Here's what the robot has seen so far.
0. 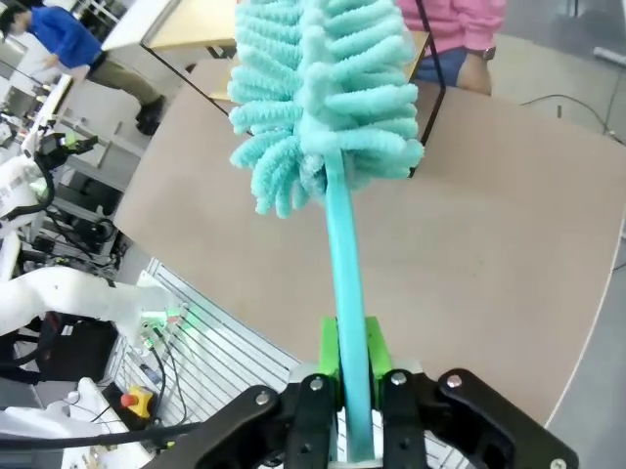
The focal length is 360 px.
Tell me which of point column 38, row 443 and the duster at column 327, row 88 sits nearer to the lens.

The duster at column 327, row 88

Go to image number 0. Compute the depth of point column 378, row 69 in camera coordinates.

Approximately 12.5 cm

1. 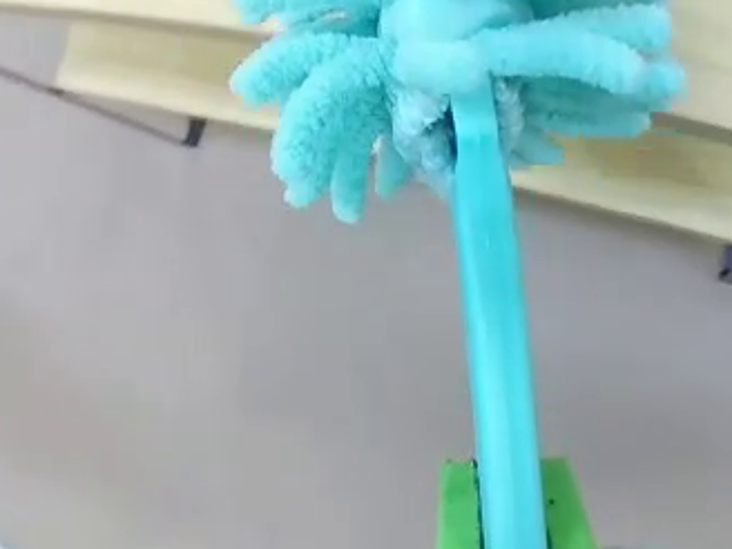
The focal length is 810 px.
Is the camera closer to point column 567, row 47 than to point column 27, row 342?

Yes

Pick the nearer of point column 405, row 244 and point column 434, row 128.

Point column 434, row 128

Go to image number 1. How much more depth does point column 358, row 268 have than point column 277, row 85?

Approximately 39.2 cm

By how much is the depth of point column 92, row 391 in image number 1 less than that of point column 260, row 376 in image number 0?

17.0 cm

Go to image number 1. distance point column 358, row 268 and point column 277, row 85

Approximately 39.3 cm

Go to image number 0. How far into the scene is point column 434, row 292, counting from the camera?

Approximately 53.4 cm

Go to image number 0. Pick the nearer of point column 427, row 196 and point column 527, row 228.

Point column 527, row 228

